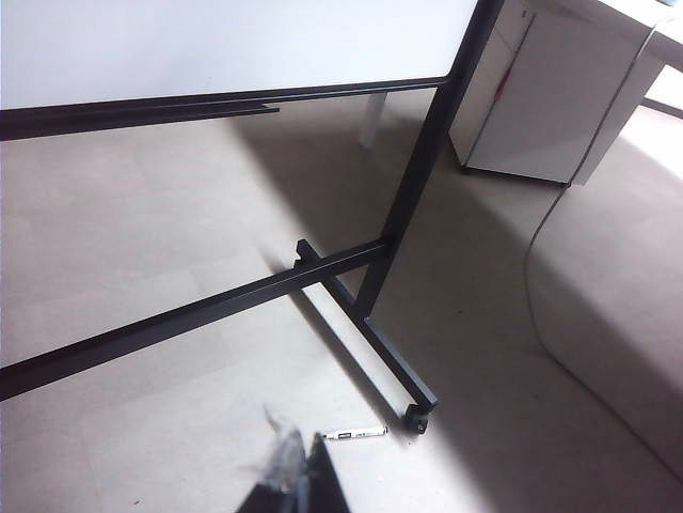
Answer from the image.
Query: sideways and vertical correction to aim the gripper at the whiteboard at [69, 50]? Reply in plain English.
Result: Jog 0.226 meters to the left and 0.034 meters up.
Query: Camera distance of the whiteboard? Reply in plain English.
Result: About 0.401 meters.
